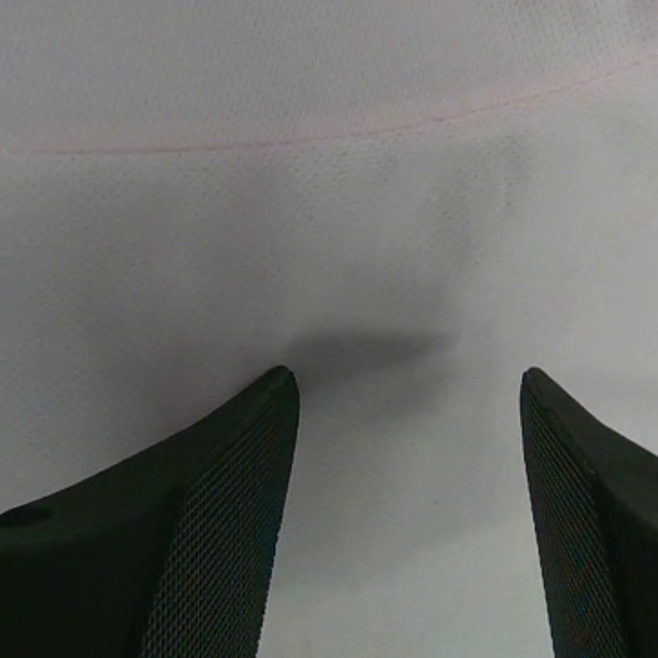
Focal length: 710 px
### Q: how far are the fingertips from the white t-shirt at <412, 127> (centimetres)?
5.3

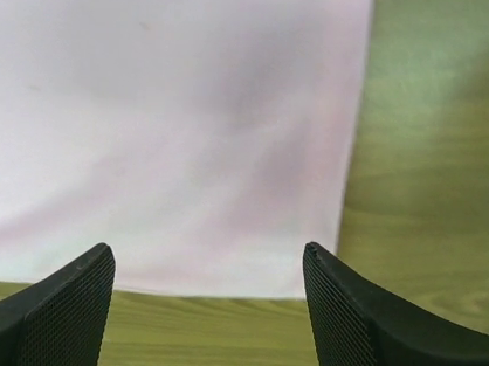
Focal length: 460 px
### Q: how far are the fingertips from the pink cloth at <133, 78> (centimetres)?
8.9

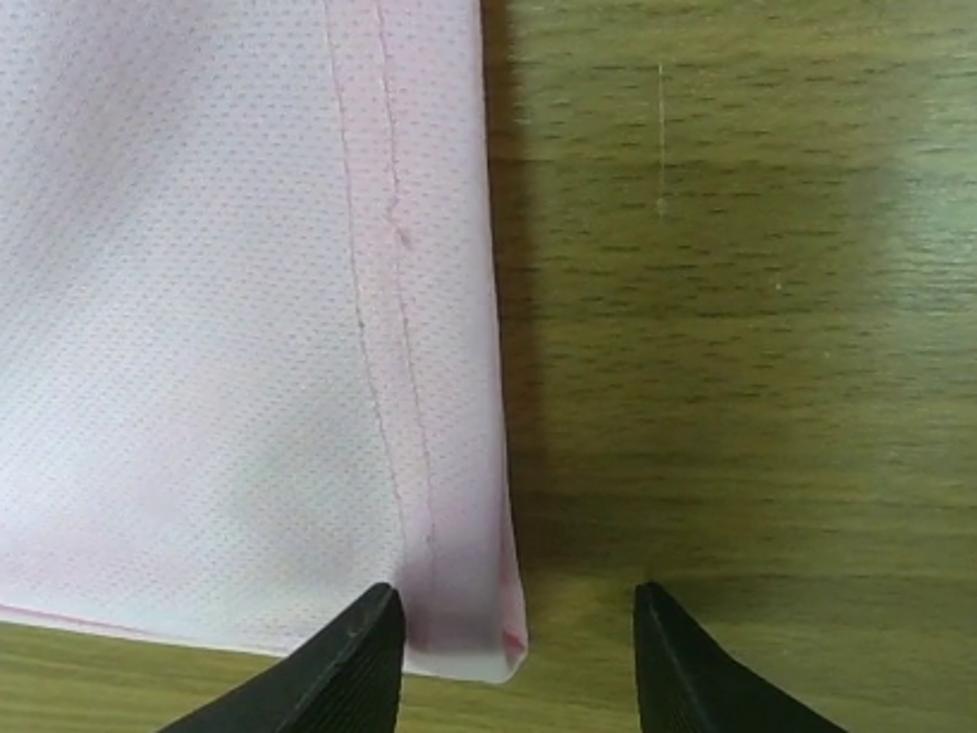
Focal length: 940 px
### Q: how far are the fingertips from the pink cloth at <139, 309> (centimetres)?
7.1

